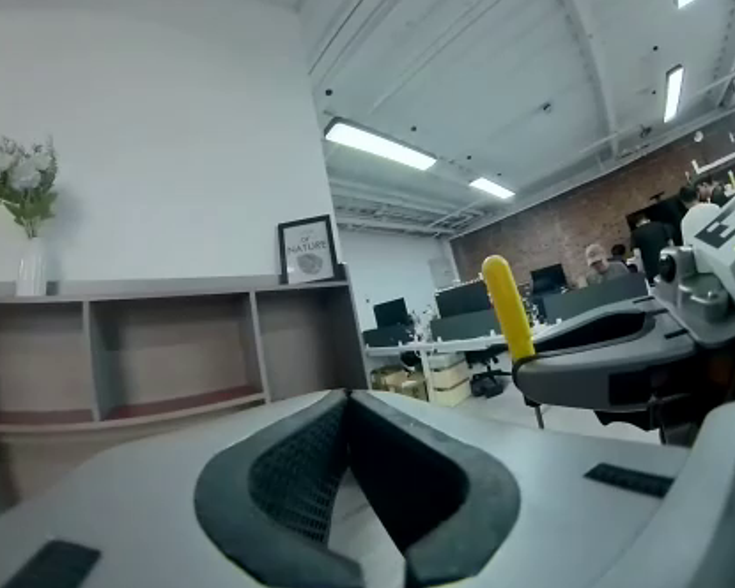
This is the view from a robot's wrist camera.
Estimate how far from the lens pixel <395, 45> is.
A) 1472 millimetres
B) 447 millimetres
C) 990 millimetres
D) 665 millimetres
A
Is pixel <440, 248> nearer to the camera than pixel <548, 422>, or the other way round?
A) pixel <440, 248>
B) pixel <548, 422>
B
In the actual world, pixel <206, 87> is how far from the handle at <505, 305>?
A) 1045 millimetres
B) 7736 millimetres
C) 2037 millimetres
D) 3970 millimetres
A
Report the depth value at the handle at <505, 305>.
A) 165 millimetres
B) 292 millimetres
A
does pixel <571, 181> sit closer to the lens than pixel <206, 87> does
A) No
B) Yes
A
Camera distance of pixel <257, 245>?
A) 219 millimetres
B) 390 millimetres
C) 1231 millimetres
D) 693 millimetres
D
